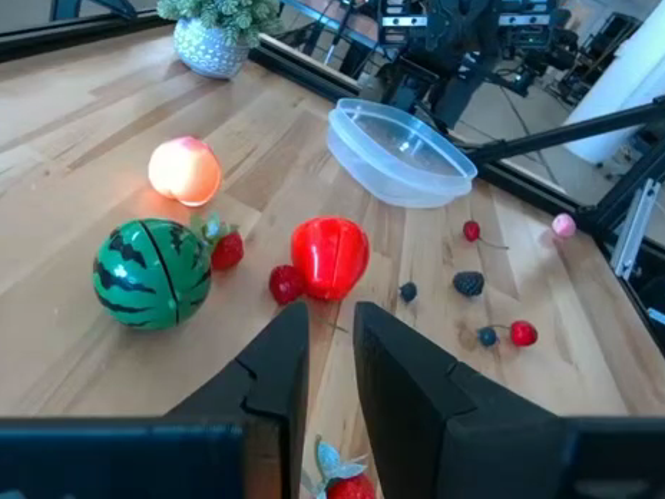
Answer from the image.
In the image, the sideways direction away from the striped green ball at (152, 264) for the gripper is right.
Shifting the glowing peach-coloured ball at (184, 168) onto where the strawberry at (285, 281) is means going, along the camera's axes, 0.075 meters to the right, 0.081 meters down and 0.023 meters back.
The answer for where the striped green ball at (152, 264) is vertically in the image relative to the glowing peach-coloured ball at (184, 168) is down.
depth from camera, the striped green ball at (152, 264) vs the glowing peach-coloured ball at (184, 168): closer
